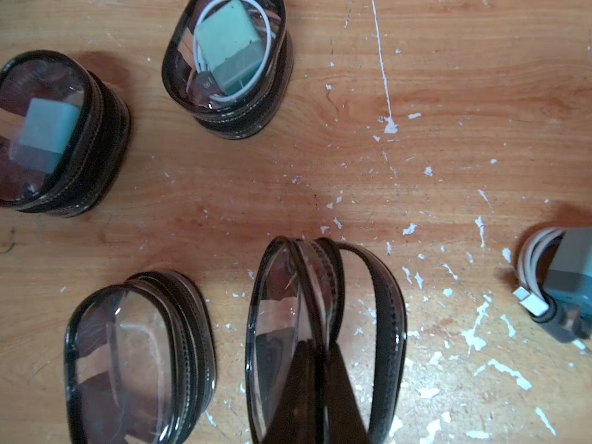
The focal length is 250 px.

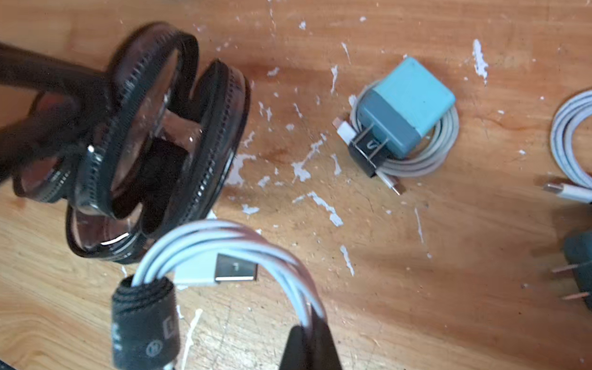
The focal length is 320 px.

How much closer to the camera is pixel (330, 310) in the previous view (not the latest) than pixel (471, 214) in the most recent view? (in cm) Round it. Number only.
10

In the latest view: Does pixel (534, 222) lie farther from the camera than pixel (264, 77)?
No.

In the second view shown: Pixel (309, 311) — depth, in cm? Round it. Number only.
10

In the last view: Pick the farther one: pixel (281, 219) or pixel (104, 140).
pixel (281, 219)

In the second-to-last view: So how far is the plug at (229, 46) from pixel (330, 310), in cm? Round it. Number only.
17

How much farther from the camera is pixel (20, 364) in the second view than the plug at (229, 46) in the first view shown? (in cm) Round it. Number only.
11

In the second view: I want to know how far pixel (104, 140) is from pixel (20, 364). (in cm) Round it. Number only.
25

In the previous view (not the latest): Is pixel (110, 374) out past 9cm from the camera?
Yes.

